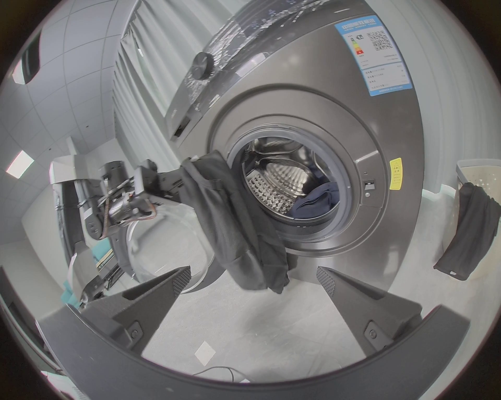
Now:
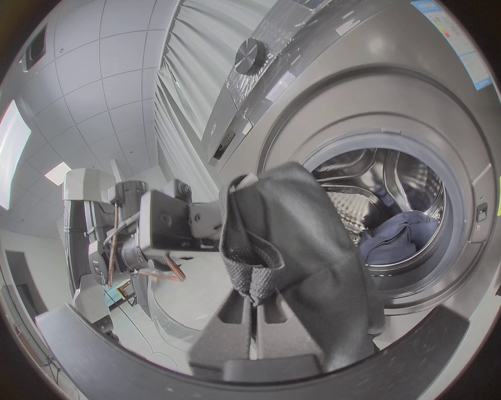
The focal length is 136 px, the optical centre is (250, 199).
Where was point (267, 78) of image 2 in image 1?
[212, 84]
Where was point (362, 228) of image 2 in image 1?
[298, 193]
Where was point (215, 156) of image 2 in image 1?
[175, 134]
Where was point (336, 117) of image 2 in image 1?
[255, 115]
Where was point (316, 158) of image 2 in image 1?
[242, 141]
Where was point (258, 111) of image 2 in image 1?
[206, 106]
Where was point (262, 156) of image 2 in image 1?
[210, 137]
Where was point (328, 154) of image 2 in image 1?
[249, 139]
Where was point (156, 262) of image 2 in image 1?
[139, 209]
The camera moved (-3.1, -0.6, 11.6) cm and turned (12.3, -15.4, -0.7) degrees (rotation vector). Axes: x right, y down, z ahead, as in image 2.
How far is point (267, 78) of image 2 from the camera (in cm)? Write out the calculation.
Match in image 1: (212, 84)
Lens distortion: too large to triangulate
Depth by eye ≈ 14.9 cm
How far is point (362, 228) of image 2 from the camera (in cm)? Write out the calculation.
Match in image 1: (298, 193)
Lens distortion: too large to triangulate
Depth by eye ≈ 44.4 cm
